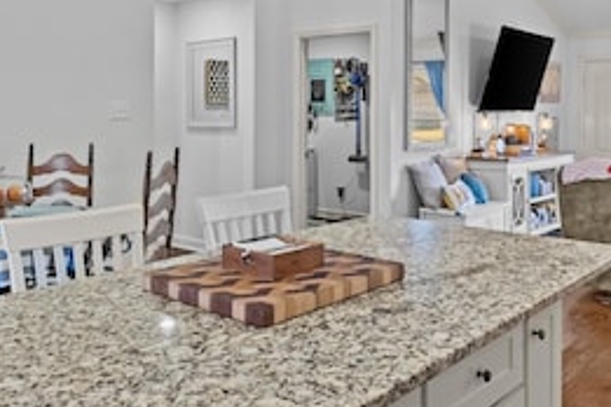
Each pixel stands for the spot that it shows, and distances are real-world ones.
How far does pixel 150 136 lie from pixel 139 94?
295 millimetres

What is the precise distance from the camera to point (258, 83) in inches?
207

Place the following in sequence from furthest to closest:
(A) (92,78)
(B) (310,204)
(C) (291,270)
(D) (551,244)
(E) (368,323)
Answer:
(B) (310,204) → (A) (92,78) → (D) (551,244) → (C) (291,270) → (E) (368,323)

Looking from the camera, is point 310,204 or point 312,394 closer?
point 312,394

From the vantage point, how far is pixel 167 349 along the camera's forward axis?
1.25 meters

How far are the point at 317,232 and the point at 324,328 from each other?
984 mm

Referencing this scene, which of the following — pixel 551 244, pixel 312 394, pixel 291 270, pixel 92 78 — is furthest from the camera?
pixel 92 78

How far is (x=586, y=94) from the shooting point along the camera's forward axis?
8.30m

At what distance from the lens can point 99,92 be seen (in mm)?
4350

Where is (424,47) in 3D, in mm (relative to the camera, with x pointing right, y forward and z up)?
(904, 5249, 1188)

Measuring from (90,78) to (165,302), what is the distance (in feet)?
10.1

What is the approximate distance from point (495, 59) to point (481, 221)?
1.57m

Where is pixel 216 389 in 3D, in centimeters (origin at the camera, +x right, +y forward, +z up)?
(-13, 107, -26)

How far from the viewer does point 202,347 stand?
126 cm

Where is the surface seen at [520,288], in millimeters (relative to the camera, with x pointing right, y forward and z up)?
(474, 1597, -180)

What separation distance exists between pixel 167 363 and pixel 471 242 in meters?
1.18

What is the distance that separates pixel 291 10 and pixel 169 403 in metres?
4.68

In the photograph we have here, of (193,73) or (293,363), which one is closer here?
(293,363)

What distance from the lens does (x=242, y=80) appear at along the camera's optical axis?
5.42 m

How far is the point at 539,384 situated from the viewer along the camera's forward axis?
70.6 inches

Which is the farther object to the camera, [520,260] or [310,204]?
[310,204]

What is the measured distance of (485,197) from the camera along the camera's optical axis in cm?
567

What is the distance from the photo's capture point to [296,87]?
17.6 ft
